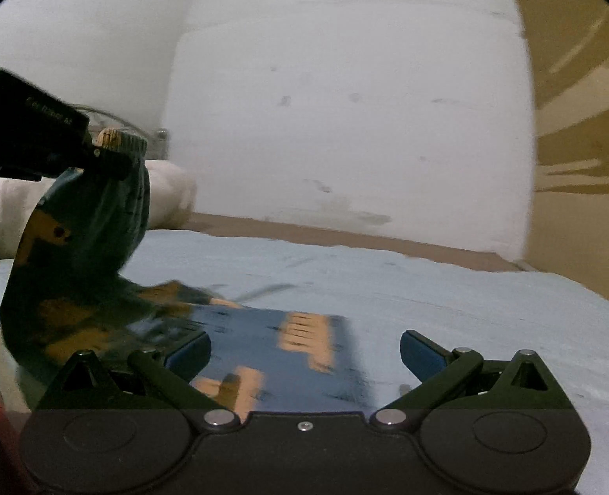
Q1. Find the distance between the surface at (172, 159) and the camera. No need to be exact.
A1. about 1.8 metres

Q2. between the surface at (299, 229) and the surface at (202, 29) which is further from camera
A2. the surface at (202, 29)

Q3. how far is it the surface at (400, 95) to the surface at (505, 233)
No need to be exact.
A3. about 0.9 metres

Q4. What's the camera depth reading for the surface at (488, 255)? No need to be exact.
A4. about 1.2 metres

Q5. Which is at less depth: the surface at (505, 233) or the surface at (164, 33)?
A5. the surface at (505, 233)

